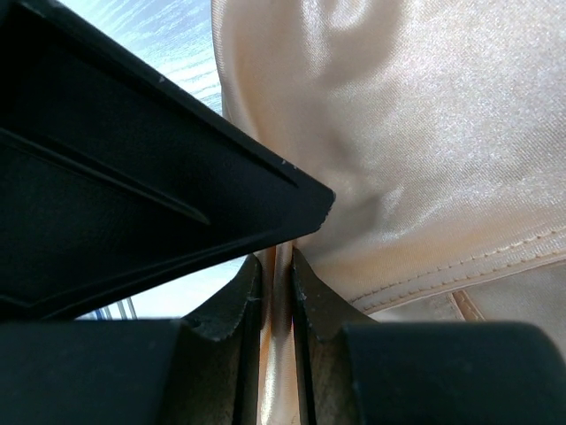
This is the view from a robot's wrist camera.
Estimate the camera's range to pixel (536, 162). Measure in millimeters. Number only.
95
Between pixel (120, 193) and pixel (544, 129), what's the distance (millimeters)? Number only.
108
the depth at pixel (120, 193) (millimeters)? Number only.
74
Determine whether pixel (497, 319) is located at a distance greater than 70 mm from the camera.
yes
